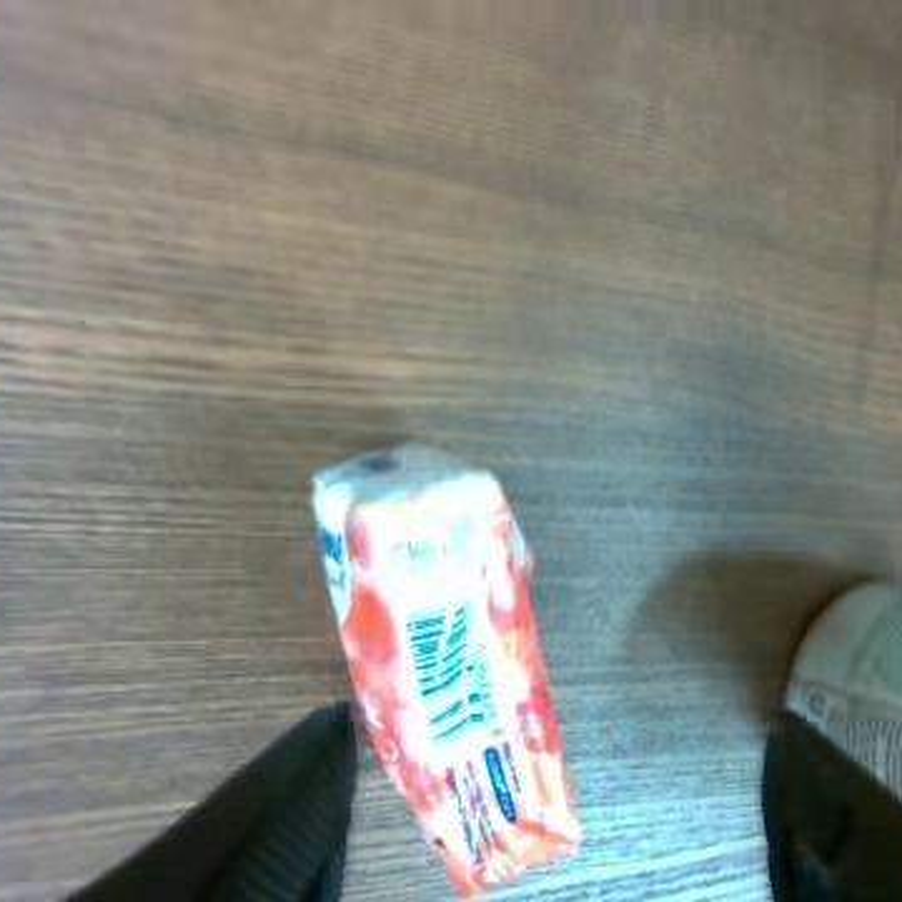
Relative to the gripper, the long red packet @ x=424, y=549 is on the left.
